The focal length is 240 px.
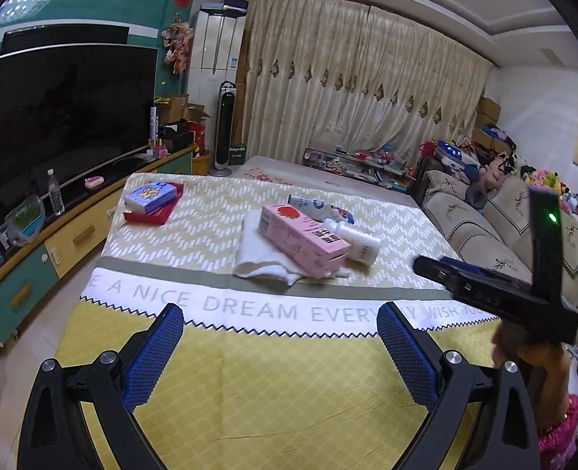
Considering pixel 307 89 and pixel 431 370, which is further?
pixel 307 89

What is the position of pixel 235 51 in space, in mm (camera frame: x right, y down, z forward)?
(-521, -1901, 1919)

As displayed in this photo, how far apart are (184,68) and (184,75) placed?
121 mm

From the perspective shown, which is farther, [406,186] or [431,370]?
[406,186]

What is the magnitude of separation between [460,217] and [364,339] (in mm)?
1759

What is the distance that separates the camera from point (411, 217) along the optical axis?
47.2 cm

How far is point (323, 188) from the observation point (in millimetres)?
2048

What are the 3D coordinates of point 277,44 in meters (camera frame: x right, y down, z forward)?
(-0.093, -2.167, 2.127)

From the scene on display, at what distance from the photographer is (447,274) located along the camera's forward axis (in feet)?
0.558

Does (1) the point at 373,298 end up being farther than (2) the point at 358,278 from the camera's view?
No

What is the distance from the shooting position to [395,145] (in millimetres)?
2614

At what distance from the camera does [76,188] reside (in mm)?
972

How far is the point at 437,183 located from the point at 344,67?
163.6 cm

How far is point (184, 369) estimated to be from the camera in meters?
0.165

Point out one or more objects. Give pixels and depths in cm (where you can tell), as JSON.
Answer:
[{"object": "white bottle", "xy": [352, 239], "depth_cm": 31.2}, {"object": "curtain", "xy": [358, 76], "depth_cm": 225.7}, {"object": "woven cloth cover", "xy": [263, 379], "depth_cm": 17.5}, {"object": "white cloth", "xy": [255, 253], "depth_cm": 28.5}, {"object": "television", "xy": [63, 127]}, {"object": "pink carton", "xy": [303, 237], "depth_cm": 28.4}]

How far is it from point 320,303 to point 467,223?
1.707m

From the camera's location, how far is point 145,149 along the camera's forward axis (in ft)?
5.140

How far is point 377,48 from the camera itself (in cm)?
199.0
